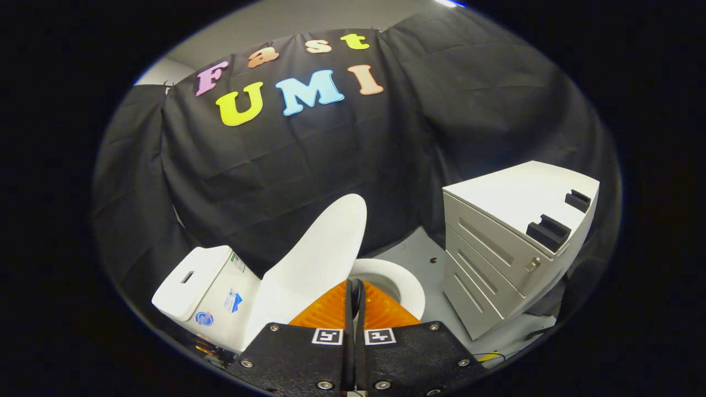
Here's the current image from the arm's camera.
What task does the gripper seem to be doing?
working at a toilet
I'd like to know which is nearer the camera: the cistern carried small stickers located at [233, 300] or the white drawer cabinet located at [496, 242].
the white drawer cabinet
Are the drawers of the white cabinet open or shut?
The cabinet's drawers are shut.
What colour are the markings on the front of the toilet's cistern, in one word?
blue
